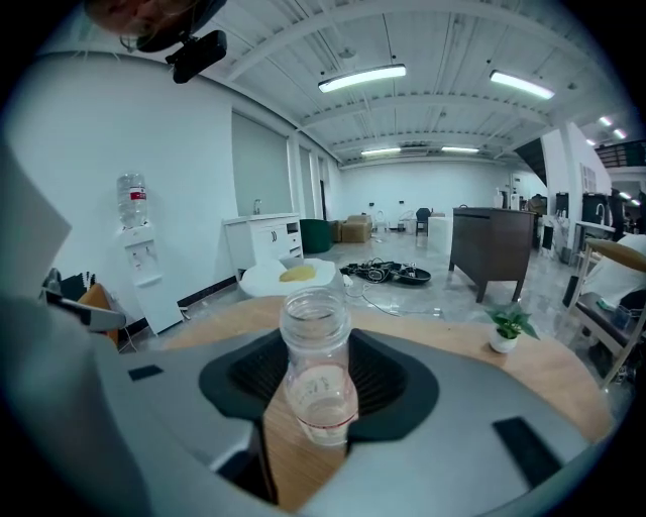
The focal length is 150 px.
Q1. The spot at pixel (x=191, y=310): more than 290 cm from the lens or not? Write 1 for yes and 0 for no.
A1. 0

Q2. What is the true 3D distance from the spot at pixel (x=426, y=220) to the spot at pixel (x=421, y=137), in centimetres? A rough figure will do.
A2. 229 cm or so.

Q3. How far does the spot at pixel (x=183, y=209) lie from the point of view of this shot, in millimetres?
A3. The camera is 1174 mm from the spot at pixel (x=183, y=209).

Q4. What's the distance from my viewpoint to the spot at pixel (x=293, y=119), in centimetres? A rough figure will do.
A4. Looks like 237 cm.

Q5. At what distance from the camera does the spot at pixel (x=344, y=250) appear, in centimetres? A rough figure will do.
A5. The spot at pixel (x=344, y=250) sits about 293 cm away.

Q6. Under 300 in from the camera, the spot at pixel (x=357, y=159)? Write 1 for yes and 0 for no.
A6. 1

